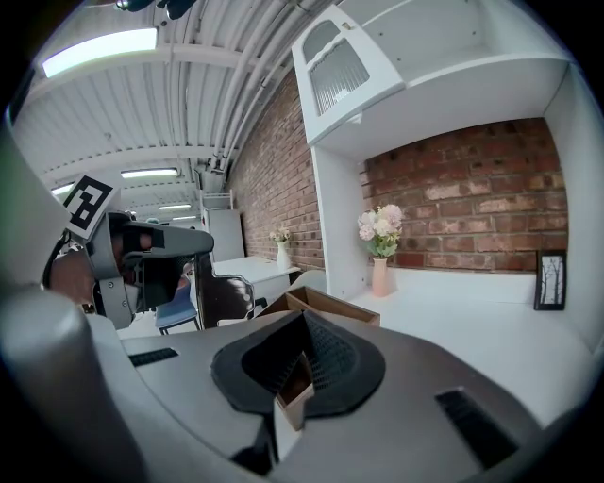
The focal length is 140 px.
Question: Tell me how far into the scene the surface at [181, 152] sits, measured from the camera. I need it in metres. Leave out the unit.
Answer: 1.918

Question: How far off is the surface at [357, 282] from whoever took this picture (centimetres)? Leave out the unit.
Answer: 49.8

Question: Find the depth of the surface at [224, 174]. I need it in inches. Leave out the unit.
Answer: 108.5

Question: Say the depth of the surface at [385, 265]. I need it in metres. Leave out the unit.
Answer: 0.428

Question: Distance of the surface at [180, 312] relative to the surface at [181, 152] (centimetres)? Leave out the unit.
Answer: 276.8

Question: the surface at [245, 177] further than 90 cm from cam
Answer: yep

